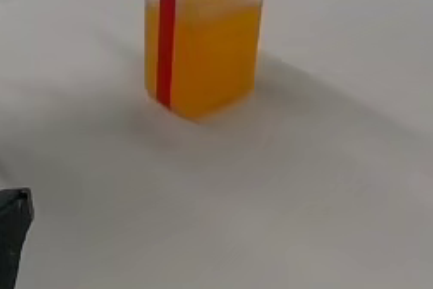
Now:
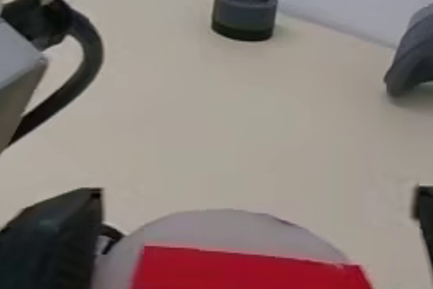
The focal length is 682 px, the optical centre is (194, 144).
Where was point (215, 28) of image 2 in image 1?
out of view
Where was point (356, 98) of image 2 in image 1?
out of view
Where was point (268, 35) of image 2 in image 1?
out of view
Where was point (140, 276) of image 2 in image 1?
moved
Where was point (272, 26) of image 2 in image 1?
out of view
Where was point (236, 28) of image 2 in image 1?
out of view
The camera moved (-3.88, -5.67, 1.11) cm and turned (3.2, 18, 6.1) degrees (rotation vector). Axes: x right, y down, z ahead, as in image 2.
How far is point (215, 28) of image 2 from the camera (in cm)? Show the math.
In image 1: out of view, so can't triangulate
Depth ≈ 66.8 cm
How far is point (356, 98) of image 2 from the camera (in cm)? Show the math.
In image 1: out of view, so can't triangulate
Depth ≈ 57.1 cm
